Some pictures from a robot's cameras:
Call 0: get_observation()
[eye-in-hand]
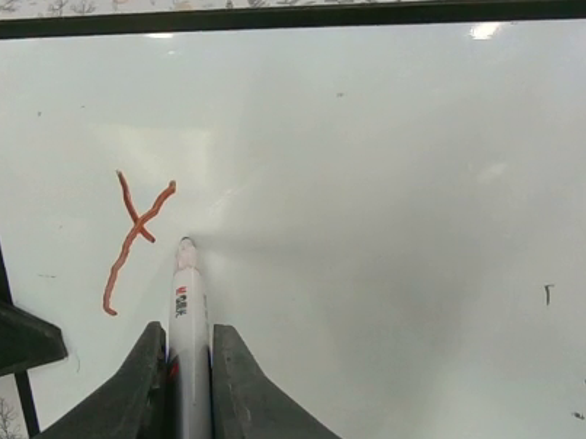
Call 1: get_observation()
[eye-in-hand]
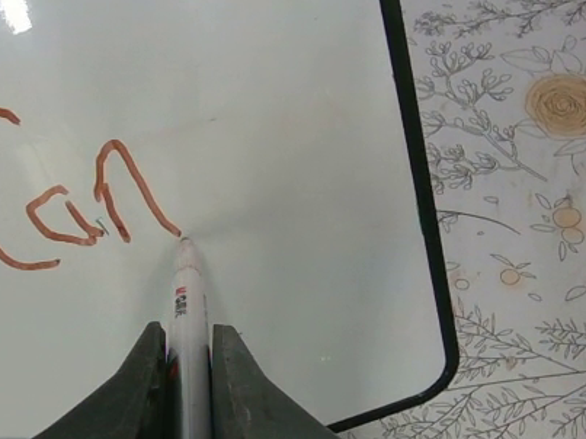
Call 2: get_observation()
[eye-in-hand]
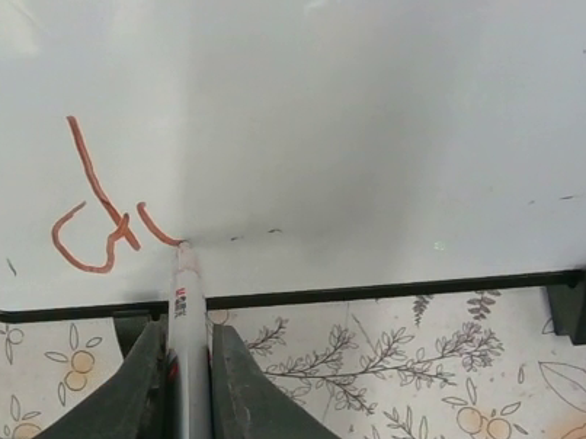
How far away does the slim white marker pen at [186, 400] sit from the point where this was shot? The z-distance from the camera to the slim white marker pen at [186, 400] is 11.0 centimeters.
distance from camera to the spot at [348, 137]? The distance between the lens and the spot at [348, 137] is 19.3 centimeters.
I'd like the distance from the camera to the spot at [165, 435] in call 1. The distance between the lens and the spot at [165, 435] in call 1 is 10.0 centimeters.
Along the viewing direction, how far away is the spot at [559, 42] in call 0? The range from the camera to the spot at [559, 42] in call 0 is 17.7 centimeters.
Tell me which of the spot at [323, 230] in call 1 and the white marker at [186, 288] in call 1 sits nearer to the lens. Of the spot at [323, 230] in call 1 and the white marker at [186, 288] in call 1, the one in front from the camera's view is the white marker at [186, 288] in call 1.
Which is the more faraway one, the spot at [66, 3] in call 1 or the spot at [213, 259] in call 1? Between the spot at [66, 3] in call 1 and the spot at [213, 259] in call 1, the object deeper in the scene is the spot at [213, 259] in call 1.
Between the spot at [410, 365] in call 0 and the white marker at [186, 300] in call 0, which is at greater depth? Measured from the camera, the farther of the spot at [410, 365] in call 0 and the white marker at [186, 300] in call 0 is the spot at [410, 365] in call 0.
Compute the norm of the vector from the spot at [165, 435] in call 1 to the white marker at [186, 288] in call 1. The vector from the spot at [165, 435] in call 1 to the white marker at [186, 288] in call 1 has a length of 7.3 centimeters.
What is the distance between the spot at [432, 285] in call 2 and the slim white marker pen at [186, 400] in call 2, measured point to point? The spot at [432, 285] in call 2 and the slim white marker pen at [186, 400] in call 2 are 13.9 centimeters apart.
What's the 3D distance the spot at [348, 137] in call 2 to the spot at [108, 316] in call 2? Between the spot at [348, 137] in call 2 and the spot at [108, 316] in call 2, the distance is 10.8 centimeters.
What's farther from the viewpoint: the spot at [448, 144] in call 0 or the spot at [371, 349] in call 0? Of the two, the spot at [448, 144] in call 0 and the spot at [371, 349] in call 0, the farther is the spot at [371, 349] in call 0.
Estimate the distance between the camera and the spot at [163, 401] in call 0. The spot at [163, 401] in call 0 is at a depth of 10.6 centimeters.
